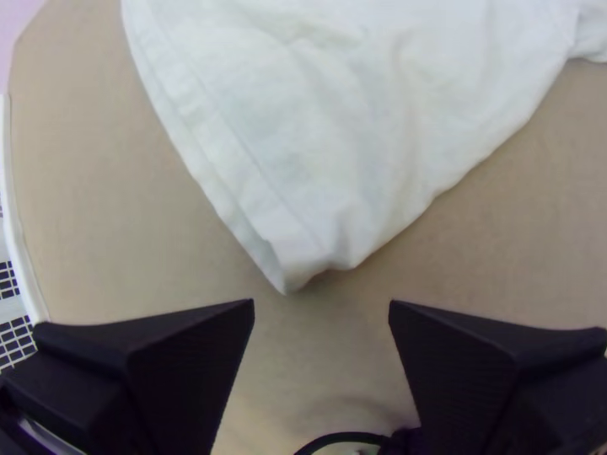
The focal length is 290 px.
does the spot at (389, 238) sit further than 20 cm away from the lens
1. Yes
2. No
2. No
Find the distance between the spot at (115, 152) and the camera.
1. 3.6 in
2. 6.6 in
2. 6.6 in
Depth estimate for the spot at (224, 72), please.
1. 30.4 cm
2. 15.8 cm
2. 15.8 cm
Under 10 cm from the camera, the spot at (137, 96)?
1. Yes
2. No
2. No
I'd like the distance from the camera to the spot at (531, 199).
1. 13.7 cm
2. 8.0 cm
1. 13.7 cm
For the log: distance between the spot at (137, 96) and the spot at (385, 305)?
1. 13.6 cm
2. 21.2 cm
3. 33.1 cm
2. 21.2 cm
